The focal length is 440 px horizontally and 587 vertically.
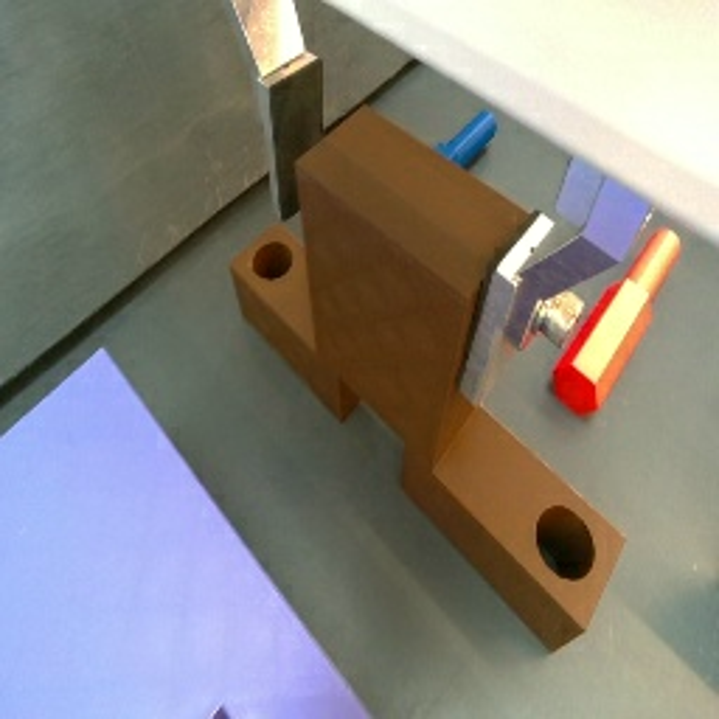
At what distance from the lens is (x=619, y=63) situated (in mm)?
60

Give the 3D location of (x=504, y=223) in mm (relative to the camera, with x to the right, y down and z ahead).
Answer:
(40, -27, 114)

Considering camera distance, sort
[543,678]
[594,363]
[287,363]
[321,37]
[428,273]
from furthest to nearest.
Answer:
[321,37], [287,363], [594,363], [543,678], [428,273]

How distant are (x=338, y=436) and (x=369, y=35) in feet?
0.755

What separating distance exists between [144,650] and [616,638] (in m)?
0.160

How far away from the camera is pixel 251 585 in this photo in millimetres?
119

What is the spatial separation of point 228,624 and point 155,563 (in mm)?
26

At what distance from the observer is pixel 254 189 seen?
0.917 ft

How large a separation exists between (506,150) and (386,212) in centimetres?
21.5

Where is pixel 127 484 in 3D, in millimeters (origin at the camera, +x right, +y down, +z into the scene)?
(-68, 28, 133)

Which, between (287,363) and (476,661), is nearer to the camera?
(476,661)

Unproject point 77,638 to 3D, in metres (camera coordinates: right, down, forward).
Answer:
(-0.071, 0.054, 0.114)

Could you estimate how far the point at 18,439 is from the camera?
140 millimetres

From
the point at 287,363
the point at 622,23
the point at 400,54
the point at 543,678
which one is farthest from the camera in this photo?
the point at 400,54

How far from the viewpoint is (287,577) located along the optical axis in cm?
17.3

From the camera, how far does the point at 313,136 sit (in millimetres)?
171

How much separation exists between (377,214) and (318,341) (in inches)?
2.57

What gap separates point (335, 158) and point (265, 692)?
0.109 m

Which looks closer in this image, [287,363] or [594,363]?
[594,363]

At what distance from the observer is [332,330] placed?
0.160 m

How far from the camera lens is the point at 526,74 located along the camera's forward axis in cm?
6.5

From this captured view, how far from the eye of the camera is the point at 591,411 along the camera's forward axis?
0.195 meters

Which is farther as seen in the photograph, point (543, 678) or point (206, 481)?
point (206, 481)
